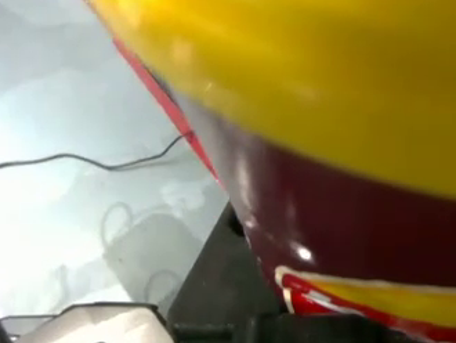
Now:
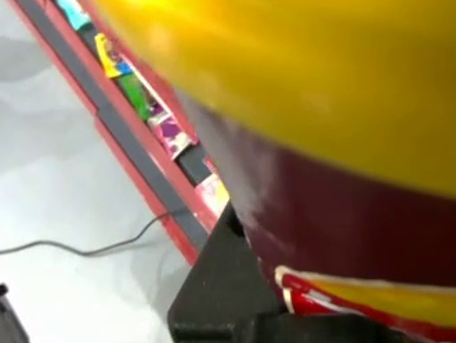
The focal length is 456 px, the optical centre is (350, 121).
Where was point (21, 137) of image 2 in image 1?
[35, 51]
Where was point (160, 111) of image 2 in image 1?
hidden
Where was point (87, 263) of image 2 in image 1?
[112, 177]
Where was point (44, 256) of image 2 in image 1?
[69, 169]
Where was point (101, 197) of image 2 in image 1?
[122, 114]
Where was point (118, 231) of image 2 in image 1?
[140, 148]
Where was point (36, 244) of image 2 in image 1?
[60, 156]
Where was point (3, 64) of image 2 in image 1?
out of view
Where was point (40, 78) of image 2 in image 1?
out of view
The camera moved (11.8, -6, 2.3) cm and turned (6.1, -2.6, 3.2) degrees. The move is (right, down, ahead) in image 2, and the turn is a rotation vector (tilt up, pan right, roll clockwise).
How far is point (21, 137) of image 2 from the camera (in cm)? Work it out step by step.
In image 1: (35, 51)
Lens distortion: small
Corrected for the turn = (35, 51) rotated by (-6.1, 2.6, -3.2) degrees = (65, 118)
Disparity in x = 65 - 21 = 44 px
Pixels from centre = 65 - 350 = -285 px
Depth = (focal length * move right - pixels from centre * move ahead) / disparity = (456 * 11.8 - (-285) * 2.3) / 44 = (5380.8 - (-655.5)) / 44 = 6036.3 / 44 = 137.2 cm
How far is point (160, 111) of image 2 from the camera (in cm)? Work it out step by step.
In image 1: hidden, so can't triangulate
Depth ~ 83.2 cm
